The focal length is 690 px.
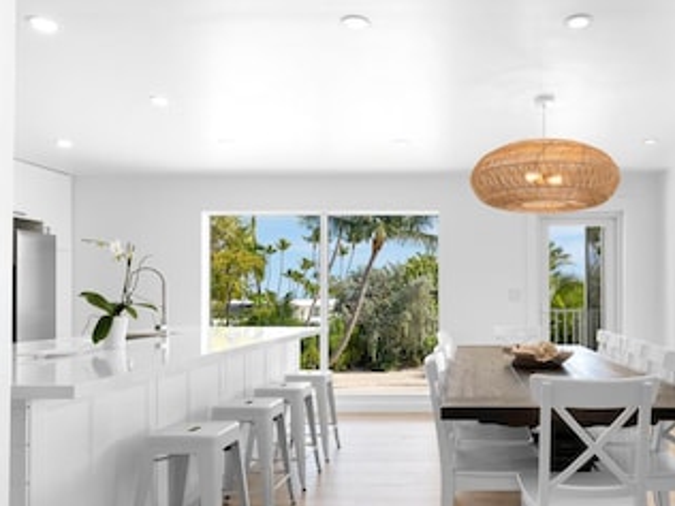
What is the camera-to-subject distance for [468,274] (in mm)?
6974

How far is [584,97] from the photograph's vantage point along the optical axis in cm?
444

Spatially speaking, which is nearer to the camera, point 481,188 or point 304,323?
point 481,188

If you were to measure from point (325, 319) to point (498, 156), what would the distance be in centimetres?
383

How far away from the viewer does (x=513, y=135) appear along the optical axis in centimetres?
544

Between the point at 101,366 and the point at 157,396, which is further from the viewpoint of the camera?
the point at 157,396

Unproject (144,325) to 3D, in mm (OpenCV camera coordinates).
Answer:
(-1991, 792, 7662)

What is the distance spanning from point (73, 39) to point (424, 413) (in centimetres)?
453

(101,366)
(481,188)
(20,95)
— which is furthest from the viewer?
(20,95)

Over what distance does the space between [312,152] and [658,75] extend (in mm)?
3141

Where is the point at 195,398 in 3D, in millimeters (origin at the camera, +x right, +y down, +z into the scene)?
(-761, 808, 3910)

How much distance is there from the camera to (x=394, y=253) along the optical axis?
25.4 feet

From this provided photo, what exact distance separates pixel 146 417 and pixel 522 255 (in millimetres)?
4611

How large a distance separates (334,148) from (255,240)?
2.13 meters

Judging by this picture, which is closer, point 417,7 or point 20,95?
point 417,7

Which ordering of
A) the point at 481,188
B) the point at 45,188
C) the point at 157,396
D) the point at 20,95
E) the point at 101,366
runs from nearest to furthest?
the point at 101,366 < the point at 157,396 < the point at 481,188 < the point at 20,95 < the point at 45,188

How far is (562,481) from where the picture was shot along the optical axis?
226cm

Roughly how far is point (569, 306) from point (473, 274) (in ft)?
3.60

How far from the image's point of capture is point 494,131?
5.33 meters

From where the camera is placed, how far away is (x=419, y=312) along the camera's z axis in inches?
298

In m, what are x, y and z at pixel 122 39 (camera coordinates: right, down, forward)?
(-1.05, -1.06, 3.83)

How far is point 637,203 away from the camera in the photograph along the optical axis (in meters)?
6.82

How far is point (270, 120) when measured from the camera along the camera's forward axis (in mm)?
5315
